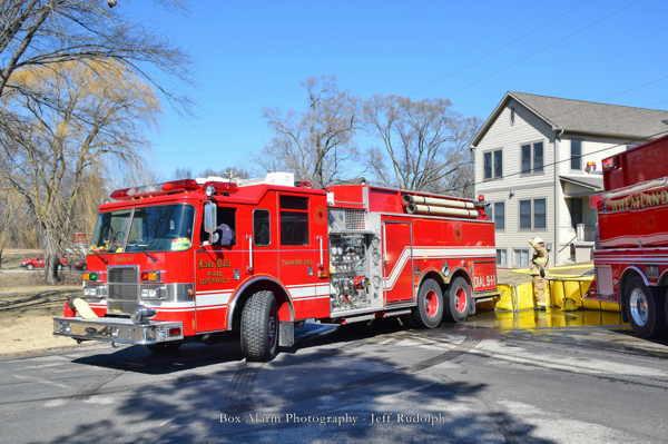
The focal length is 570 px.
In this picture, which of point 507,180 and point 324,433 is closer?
point 324,433

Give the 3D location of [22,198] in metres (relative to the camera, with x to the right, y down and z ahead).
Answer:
(-10.03, -0.75, 18.38)

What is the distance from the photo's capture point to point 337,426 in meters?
5.19

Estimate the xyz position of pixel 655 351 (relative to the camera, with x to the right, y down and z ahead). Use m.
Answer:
(4.96, 1.99, 8.80)

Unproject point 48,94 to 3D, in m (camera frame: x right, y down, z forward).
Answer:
(-6.59, -2.95, 13.15)

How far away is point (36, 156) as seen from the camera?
14.1 m

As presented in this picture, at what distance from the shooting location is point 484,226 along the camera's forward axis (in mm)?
13914

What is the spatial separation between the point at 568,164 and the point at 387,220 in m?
20.5

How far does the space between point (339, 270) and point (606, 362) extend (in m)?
4.41

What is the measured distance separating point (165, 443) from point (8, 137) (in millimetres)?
10550

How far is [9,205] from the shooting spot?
18125mm

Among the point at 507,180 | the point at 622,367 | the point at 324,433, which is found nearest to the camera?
the point at 324,433

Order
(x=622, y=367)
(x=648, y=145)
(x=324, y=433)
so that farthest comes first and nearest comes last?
(x=648, y=145), (x=622, y=367), (x=324, y=433)

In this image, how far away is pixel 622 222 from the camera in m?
10.9

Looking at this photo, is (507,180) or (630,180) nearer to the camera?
(630,180)

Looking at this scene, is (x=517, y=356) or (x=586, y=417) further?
(x=517, y=356)

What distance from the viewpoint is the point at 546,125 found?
28.6 metres

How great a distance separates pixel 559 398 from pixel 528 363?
6.50 feet

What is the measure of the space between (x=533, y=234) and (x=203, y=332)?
2480 cm

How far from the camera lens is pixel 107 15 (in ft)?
36.2

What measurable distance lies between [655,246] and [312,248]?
231 inches

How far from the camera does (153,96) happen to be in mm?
19516

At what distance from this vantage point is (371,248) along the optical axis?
1066cm
